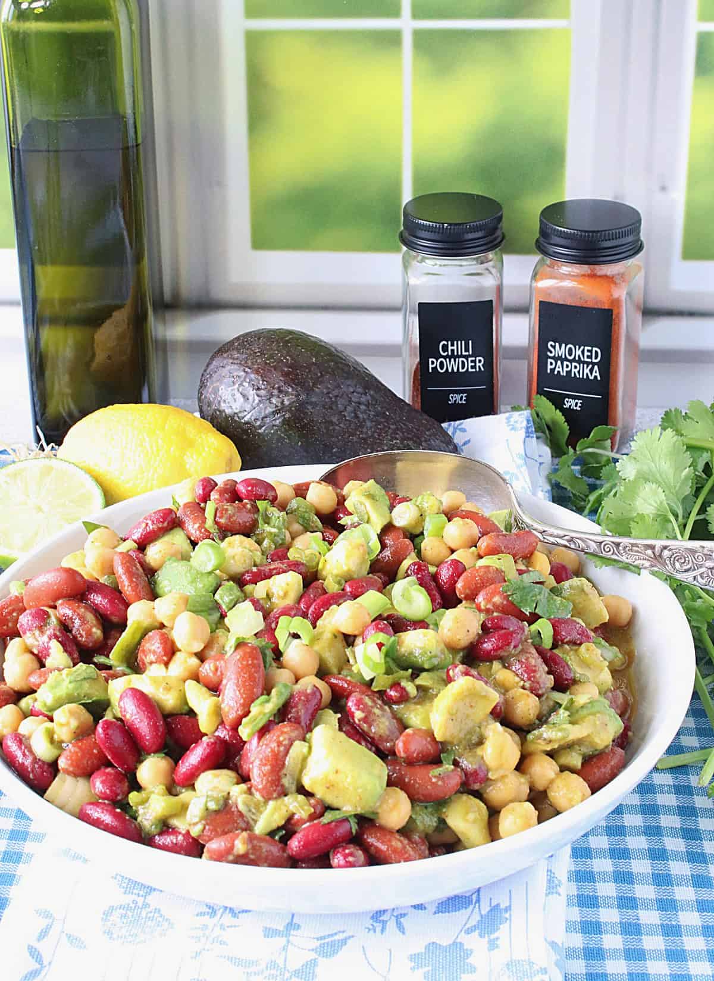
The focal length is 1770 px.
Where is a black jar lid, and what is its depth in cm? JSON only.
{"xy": [589, 231], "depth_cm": 69.8}
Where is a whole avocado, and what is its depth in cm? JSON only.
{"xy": [306, 402], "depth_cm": 70.9}
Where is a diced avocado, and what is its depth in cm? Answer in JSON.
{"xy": [343, 772], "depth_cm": 50.2}
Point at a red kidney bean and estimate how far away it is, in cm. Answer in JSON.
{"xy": [248, 850], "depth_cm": 49.5}
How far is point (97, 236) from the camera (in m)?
0.720
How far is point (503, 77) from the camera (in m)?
0.753
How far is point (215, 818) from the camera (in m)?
0.506
